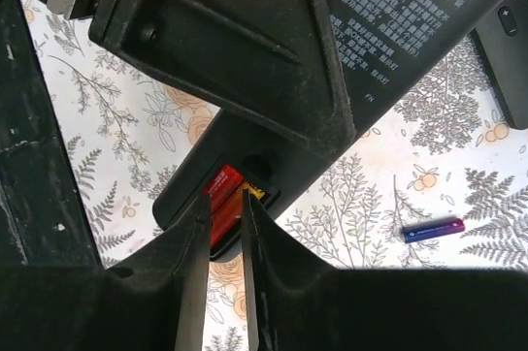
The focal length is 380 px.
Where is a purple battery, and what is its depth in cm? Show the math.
Position in the image: (440, 228)
Opposite edges: (403, 236), (463, 223)
Size in pixels = √((463 - 403)² + (236 - 223)²) = 61 px
True size ≈ 4.3 cm
Distance = focal length × true size / size in pixels = 380 × 4.3 / 61 = 26.8 cm
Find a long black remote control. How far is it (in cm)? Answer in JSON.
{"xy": [507, 36], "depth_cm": 24.8}
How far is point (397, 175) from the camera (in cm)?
28.2
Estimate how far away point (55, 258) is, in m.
0.328
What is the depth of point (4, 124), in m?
0.313
